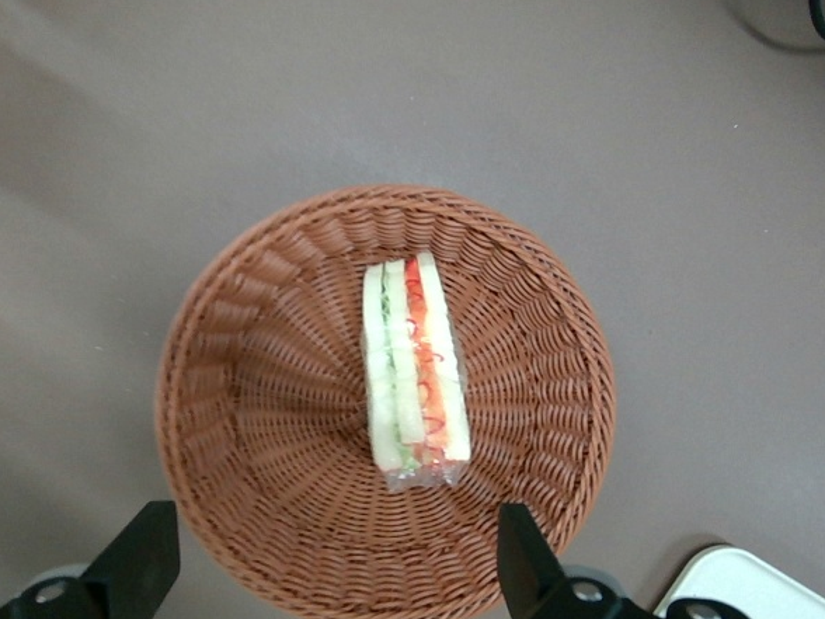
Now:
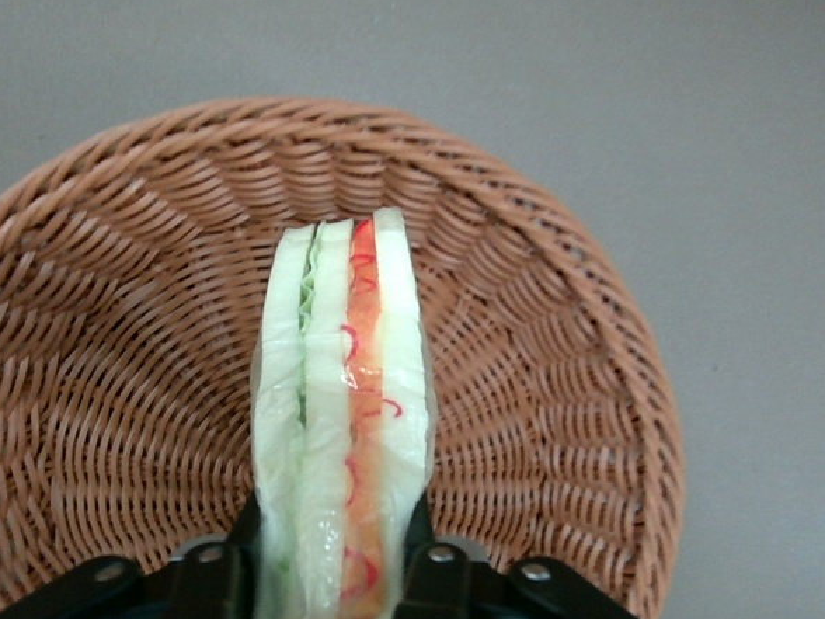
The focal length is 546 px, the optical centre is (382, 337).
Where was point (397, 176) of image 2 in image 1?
[442, 223]
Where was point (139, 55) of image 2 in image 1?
[283, 152]
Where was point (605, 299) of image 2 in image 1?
[564, 289]
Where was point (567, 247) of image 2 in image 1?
[541, 260]
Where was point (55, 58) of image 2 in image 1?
[235, 157]
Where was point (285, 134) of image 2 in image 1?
[381, 205]
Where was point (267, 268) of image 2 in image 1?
[364, 277]
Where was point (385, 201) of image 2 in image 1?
[434, 236]
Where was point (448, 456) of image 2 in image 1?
[476, 388]
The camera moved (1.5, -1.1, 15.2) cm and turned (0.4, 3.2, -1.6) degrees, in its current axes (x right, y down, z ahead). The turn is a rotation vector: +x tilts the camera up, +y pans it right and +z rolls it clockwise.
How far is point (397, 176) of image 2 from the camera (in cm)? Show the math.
In image 1: (442, 223)
Lens distortion: small
Corrected for the turn = (442, 223) rotated by (-0.4, -3.2, 1.6) degrees = (414, 229)
Parallax in y = 229 − 176 = 53 px
Pixels from centre = 229 − 337 = -108 px
Depth = (focal length × move down − pixels from centre × move ahead) / parallax = (546 × (-1.1) − (-108) × 15.2) / 53 = (-600.6 − (-1641.6)) / 53 = 1041 / 53 = 19.6 cm
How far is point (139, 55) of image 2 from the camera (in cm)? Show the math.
In image 1: (283, 152)
Lens distortion: small
Corrected for the turn = (283, 152) rotated by (-0.4, -3.2, 1.6) degrees = (257, 151)
Parallax in x = 257 − 139 = 118 px
Pixels from centre = 257 − 382 = -125 px
Depth = (focal length × move right − pixels from centre × move ahead) / parallax = (546 × 1.5 − (-125) × 15.2) / 118 = (819 − (-1900)) / 118 = 2719 / 118 = 23.0 cm
